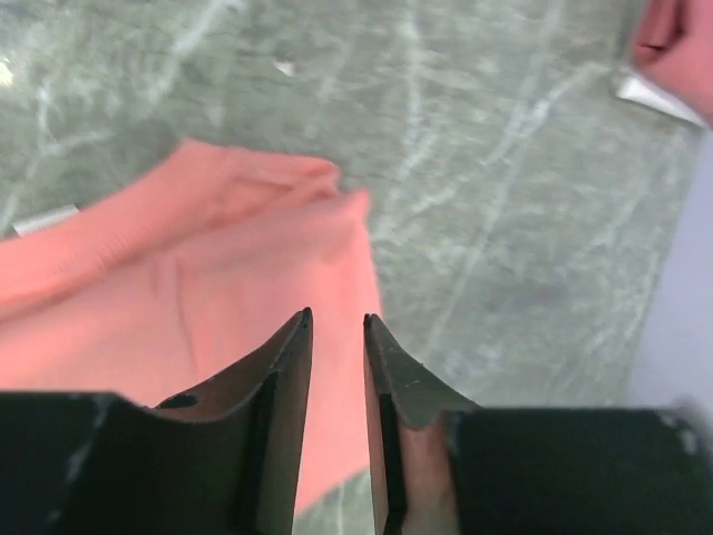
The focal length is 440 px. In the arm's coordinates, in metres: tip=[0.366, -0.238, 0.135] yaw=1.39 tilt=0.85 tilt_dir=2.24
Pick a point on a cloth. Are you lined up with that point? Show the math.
Cloth: at (139, 295)
Where the gripper would land if it went straight down: (230, 261)
Offset right in the picture ≈ -0.045 m
Offset up in the picture ≈ -0.011 m
Picture right, in the arm's axes = (cos(yaw), sin(yaw)) = (cos(1.39), sin(1.39)) = (0.180, 0.984)
Picture up, in the arm's axes = (-sin(yaw), cos(yaw)) = (-0.984, 0.180)
Move = offset right × picture right + offset up × picture up = -0.045 × (0.180, 0.984) + (-0.011) × (-0.984, 0.180) = (0.003, -0.046) m
Target = tip + move = (0.366, -0.238) + (0.003, -0.046) = (0.369, -0.284) m
Distance to move = √(0.003² + (-0.046)²) = 0.046 m
Lined up (within 0.02 m)? 0.046 ≥ 0.02, so no
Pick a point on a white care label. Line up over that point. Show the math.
White care label: at (28, 225)
Where the gripper would land if it went straight down: (230, 261)
Offset right in the picture ≈ -0.082 m
Offset up in the picture ≈ 0.024 m
Picture right, in the arm's axes = (cos(yaw), sin(yaw)) = (cos(1.39), sin(1.39)) = (0.180, 0.984)
Picture up, in the arm's axes = (-sin(yaw), cos(yaw)) = (-0.984, 0.180)
Move = offset right × picture right + offset up × picture up = -0.082 × (0.180, 0.984) + 0.024 × (-0.984, 0.180) = (-0.038, -0.076) m
Target = tip + move = (0.366, -0.238) + (-0.038, -0.076) = (0.328, -0.314) m
Distance to move = √((-0.038)² + (-0.076)²) = 0.085 m
Lined up to begin with (within 0.02 m)? 0.085 ≥ 0.02, so no
